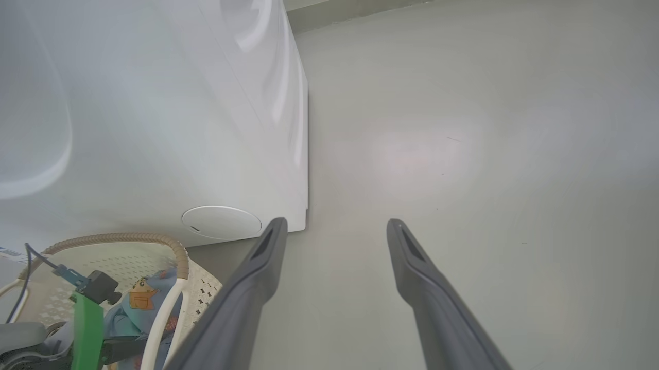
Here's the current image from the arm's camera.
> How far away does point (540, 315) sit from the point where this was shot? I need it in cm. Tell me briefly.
Depth: 28.3 centimeters.
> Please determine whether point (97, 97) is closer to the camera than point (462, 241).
Yes.
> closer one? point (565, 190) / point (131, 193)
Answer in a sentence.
Point (131, 193) sits closer.
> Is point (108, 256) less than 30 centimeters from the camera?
No.
